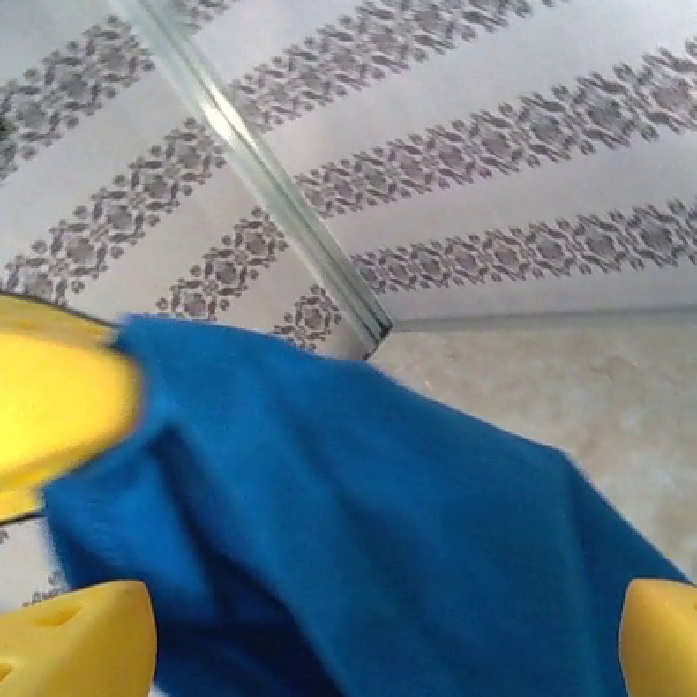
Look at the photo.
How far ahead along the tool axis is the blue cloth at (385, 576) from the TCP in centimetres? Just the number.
3.5
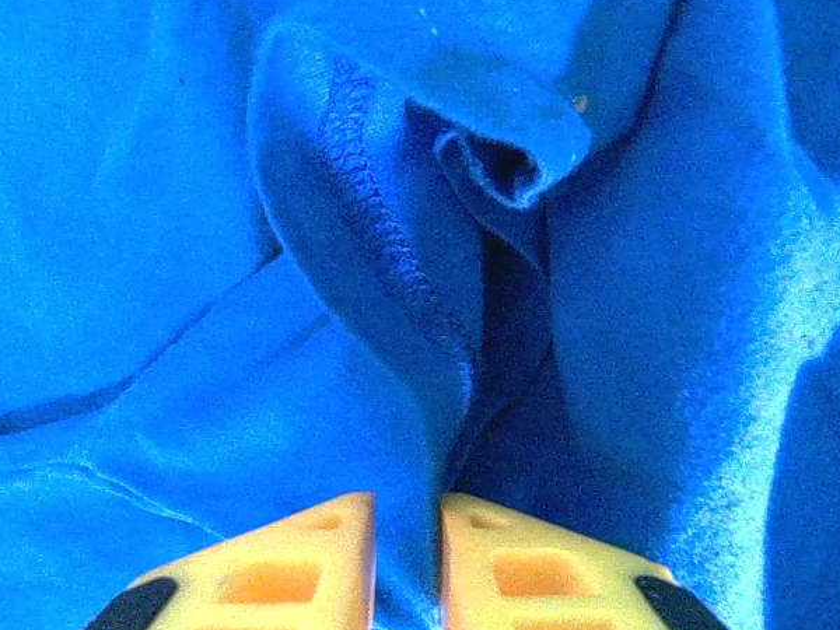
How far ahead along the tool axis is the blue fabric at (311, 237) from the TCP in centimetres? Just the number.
3.0
